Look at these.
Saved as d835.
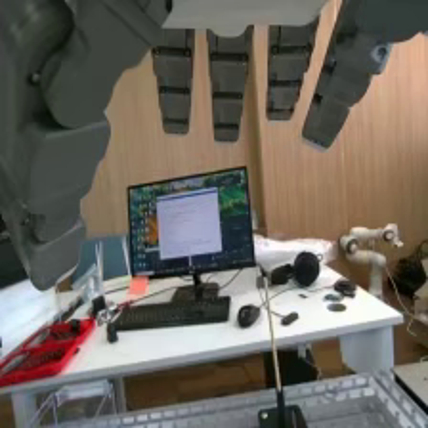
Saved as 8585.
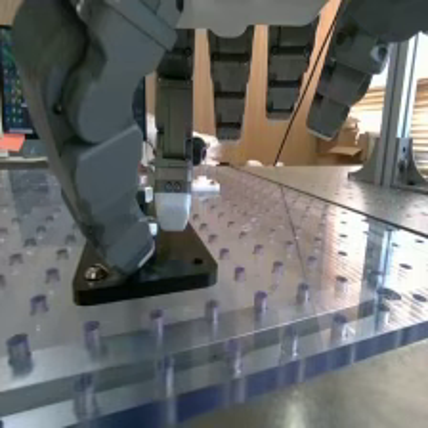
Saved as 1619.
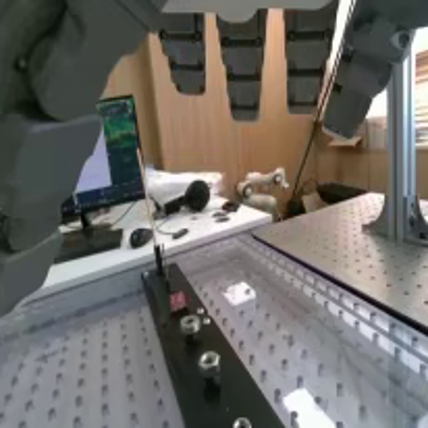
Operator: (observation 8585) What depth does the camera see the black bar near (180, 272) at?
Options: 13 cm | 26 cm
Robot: 13 cm
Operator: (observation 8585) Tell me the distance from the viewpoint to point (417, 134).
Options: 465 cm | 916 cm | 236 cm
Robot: 236 cm
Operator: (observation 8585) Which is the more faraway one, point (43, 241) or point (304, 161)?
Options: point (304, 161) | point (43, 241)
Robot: point (304, 161)
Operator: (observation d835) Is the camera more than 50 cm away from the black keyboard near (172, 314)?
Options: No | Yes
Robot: Yes
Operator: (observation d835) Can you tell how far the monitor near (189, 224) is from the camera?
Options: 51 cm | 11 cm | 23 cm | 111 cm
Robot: 111 cm
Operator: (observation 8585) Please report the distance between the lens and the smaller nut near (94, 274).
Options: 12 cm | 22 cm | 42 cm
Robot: 12 cm
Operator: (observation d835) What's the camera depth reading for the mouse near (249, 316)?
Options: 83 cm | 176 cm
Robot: 83 cm
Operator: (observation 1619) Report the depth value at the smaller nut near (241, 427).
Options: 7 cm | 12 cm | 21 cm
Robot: 21 cm
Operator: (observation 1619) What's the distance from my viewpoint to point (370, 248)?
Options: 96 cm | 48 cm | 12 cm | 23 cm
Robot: 48 cm
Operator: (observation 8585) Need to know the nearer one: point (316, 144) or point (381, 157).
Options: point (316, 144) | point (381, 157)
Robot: point (381, 157)
